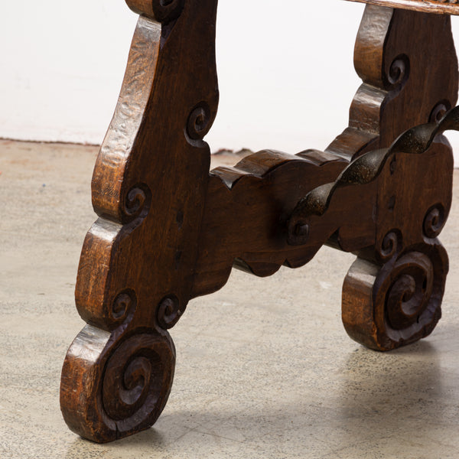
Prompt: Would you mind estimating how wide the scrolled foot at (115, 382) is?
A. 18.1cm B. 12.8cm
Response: B

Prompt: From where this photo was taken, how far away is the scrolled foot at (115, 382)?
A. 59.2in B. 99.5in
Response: A

